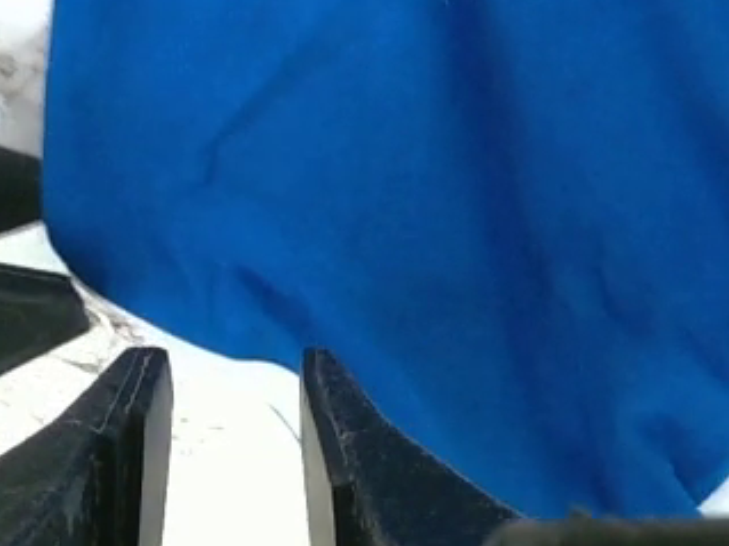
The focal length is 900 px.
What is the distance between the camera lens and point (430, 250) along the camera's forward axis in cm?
18.7

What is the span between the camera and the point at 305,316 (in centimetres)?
20.3

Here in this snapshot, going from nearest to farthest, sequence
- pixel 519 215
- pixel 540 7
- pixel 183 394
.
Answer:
1. pixel 540 7
2. pixel 519 215
3. pixel 183 394

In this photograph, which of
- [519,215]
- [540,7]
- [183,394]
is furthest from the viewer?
[183,394]

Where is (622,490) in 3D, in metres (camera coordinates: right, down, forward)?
(0.053, 0.045, 0.193)

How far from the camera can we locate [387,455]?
3.76 inches

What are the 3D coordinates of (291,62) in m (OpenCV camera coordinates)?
(-0.015, -0.043, 0.180)

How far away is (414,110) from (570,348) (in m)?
0.057

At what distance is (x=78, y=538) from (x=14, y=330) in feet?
0.380

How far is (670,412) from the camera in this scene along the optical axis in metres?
0.181

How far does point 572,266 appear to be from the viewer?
178mm

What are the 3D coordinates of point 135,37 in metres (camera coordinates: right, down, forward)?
(-0.047, -0.048, 0.179)

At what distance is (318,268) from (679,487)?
86 mm

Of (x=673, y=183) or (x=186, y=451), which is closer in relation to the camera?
(x=673, y=183)

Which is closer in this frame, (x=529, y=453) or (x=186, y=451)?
(x=529, y=453)

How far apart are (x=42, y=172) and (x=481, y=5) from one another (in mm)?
99

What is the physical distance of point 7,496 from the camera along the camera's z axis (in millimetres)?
81

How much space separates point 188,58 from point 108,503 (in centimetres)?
11.4

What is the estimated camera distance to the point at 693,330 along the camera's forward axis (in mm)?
173

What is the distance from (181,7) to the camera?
17.7 cm

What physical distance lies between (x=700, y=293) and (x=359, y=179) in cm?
6.8

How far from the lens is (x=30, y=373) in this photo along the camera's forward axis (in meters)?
0.294

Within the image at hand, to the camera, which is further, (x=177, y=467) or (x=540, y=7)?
(x=177, y=467)
